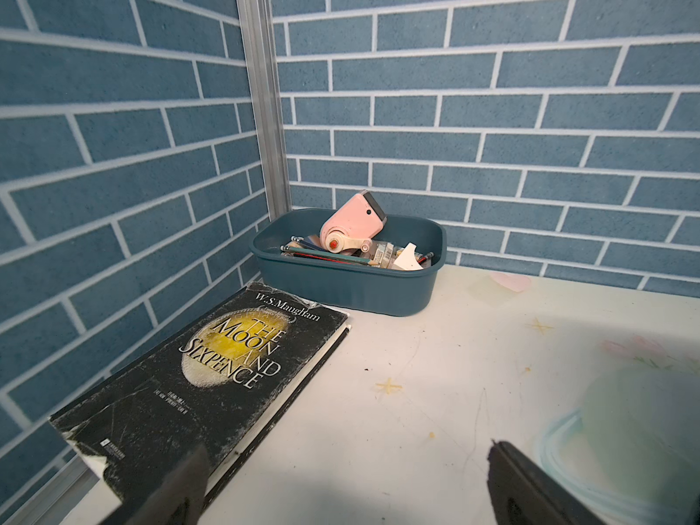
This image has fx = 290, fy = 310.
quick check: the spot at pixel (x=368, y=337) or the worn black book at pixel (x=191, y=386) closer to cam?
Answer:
worn black book at pixel (x=191, y=386)
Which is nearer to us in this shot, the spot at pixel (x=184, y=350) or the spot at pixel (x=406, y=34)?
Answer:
spot at pixel (x=184, y=350)
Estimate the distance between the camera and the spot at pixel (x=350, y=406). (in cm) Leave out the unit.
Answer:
24.7
